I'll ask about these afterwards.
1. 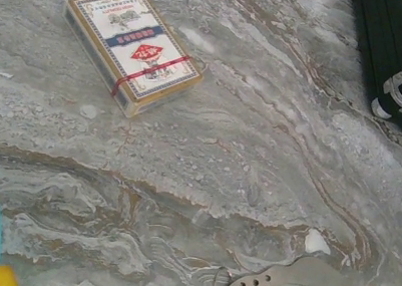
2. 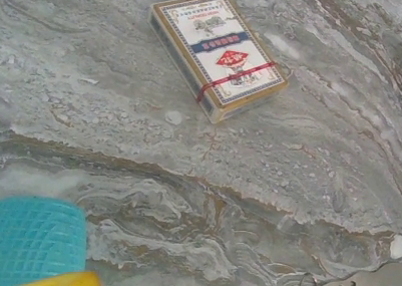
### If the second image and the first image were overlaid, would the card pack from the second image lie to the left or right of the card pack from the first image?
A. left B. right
B

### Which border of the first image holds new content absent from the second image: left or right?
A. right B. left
A

